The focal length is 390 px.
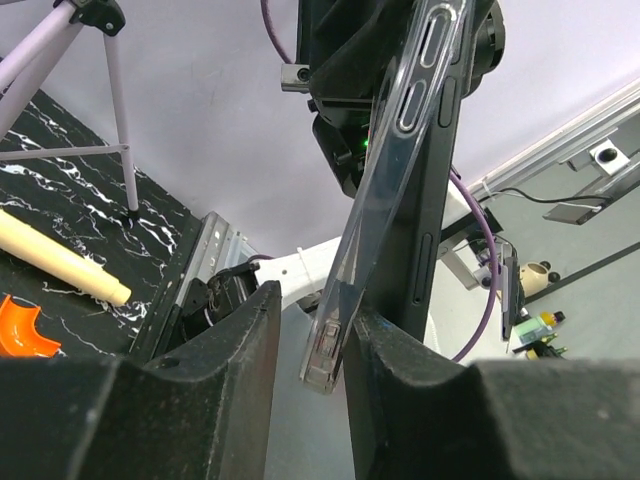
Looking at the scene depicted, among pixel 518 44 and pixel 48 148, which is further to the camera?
pixel 518 44

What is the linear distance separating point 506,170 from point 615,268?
2343 millimetres

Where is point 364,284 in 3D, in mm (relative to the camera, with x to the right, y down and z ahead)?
(14, 11, 106)

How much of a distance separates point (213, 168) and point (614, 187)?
65.7 cm

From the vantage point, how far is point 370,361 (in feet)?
0.247

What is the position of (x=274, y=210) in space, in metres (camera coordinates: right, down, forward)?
(-0.077, -0.066, 0.791)

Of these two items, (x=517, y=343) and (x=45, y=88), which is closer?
(x=45, y=88)

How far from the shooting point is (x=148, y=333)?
1.699 feet

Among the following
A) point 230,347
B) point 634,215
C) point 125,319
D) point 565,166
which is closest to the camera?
point 230,347

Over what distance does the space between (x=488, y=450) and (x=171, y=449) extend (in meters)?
0.034

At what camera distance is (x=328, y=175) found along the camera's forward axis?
736 mm

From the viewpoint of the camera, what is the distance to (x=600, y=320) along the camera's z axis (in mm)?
2323

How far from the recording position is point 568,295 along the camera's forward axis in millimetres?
2534

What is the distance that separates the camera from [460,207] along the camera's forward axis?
455mm

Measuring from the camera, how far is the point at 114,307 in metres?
0.498

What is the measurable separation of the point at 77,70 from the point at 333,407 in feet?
2.420

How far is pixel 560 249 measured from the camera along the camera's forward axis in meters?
2.750

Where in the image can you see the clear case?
[392, 150]
